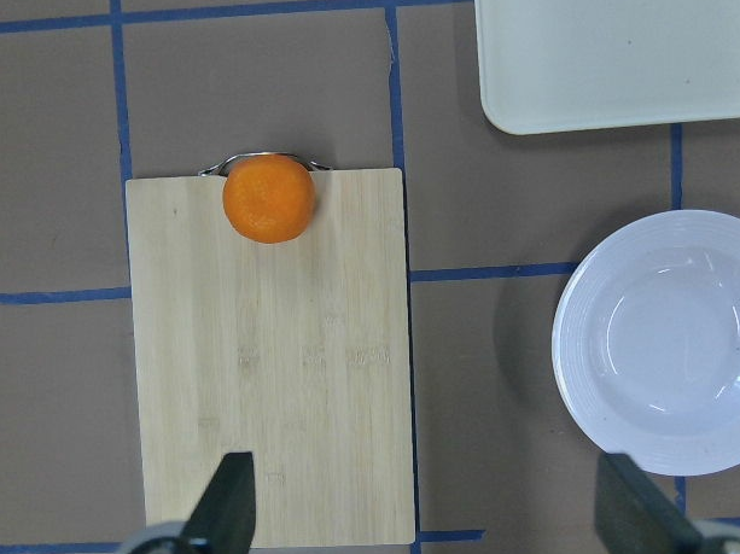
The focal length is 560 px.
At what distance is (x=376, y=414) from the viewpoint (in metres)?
0.495

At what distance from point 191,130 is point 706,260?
1.506 feet

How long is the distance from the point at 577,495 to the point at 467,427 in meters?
0.118

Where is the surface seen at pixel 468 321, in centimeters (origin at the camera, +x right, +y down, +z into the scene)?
(8.8, 4.0, 50.0)

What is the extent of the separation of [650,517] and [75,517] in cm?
54.8

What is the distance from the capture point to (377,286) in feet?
1.604

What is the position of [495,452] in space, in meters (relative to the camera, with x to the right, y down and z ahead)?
(0.113, 0.158, 0.505)

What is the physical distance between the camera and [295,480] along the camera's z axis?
499 millimetres

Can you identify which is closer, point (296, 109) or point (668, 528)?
point (668, 528)

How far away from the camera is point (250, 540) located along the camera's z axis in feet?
0.474

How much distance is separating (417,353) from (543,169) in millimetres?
196

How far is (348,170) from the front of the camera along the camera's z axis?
486 millimetres

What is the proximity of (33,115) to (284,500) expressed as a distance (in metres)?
0.411

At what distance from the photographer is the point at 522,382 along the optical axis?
50.2 cm

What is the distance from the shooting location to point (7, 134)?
500mm

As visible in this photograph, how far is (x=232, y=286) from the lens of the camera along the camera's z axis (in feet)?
1.613

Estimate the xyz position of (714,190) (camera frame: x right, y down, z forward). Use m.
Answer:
(0.301, -0.076, 0.490)

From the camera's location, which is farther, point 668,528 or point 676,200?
point 676,200

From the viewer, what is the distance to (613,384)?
490 mm

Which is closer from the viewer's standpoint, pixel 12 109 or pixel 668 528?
pixel 668 528

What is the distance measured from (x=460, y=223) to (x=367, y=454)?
0.221 m
